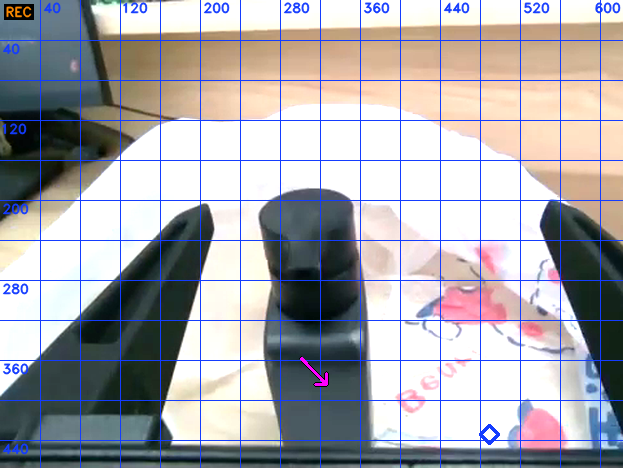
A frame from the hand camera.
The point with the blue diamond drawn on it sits 20.7 centimeters from the camera.
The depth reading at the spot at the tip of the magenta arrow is 14.4 centimeters.
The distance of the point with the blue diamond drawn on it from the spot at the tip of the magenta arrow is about 11.7 centimeters.
